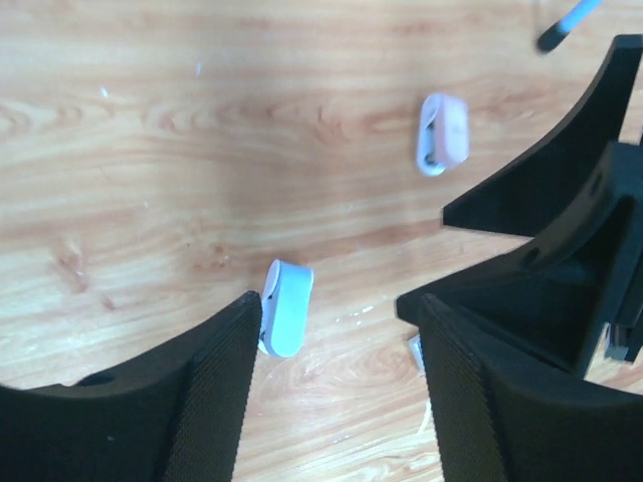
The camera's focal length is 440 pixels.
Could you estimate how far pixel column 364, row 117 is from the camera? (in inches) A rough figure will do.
14 inches
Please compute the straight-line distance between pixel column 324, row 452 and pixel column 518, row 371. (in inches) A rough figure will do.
11 inches
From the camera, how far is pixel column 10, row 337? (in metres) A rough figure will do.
0.27 metres
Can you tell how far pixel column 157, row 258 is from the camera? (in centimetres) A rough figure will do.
30 centimetres
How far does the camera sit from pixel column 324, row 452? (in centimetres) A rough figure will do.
33 centimetres
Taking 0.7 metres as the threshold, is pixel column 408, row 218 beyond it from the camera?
no
